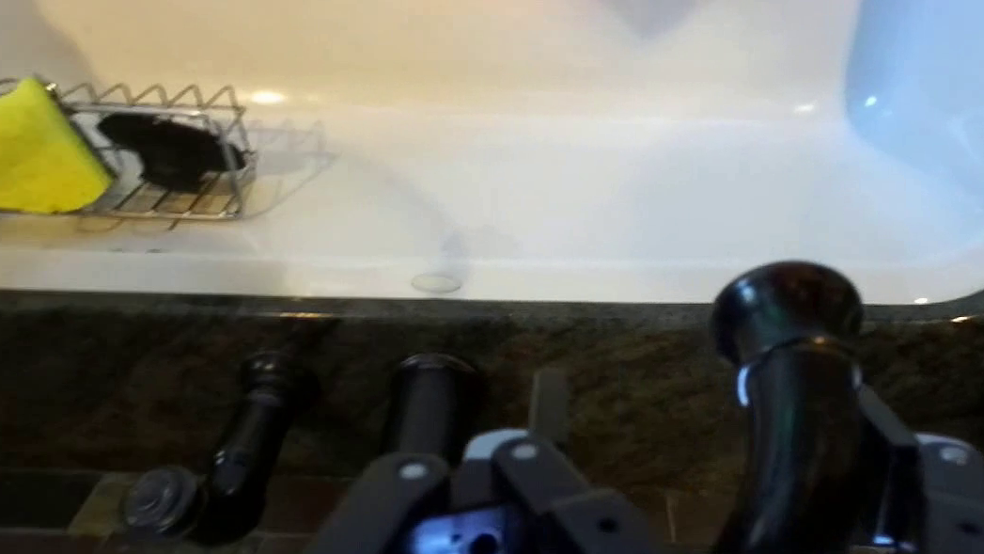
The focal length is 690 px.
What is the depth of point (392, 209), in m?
0.472
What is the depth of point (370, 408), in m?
0.448
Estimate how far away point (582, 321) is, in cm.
40.5
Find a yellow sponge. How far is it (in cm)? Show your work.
Pixel: (29, 167)
Edges: (35, 78), (35, 212)
Apparent span = 212 - 78 = 134 px
Actual span ≈ 8.2 cm
Distance = focal length * actual span / apparent span = 690 * 8.2 / 134 = 42.2 cm
